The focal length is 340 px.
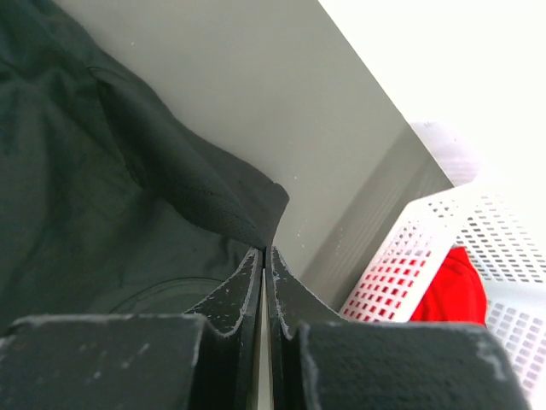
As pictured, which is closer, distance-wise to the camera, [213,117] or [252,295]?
[252,295]

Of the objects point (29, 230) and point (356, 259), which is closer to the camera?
point (29, 230)

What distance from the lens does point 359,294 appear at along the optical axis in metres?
0.332

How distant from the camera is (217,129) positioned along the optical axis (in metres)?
0.288

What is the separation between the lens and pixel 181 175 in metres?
0.239

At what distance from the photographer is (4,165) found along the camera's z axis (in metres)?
0.222

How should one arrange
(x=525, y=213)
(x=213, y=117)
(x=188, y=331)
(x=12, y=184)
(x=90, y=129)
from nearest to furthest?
(x=188, y=331), (x=12, y=184), (x=90, y=129), (x=213, y=117), (x=525, y=213)

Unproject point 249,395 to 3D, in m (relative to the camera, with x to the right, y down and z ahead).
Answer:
(-0.005, 0.038, 0.068)

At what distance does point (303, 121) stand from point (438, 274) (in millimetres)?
230

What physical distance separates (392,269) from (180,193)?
8.03 inches

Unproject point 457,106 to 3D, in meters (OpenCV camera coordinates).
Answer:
(0.185, -0.101, 0.331)

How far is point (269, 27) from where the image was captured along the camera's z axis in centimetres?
30.4

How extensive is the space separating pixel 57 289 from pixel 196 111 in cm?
17.2

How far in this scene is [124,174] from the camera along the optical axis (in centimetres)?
25.9

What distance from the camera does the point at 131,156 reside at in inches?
10.07

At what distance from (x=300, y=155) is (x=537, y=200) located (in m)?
0.271

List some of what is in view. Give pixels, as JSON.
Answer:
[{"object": "white plastic mesh basket", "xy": [426, 266]}]

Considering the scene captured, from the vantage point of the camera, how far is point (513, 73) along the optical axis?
0.896ft
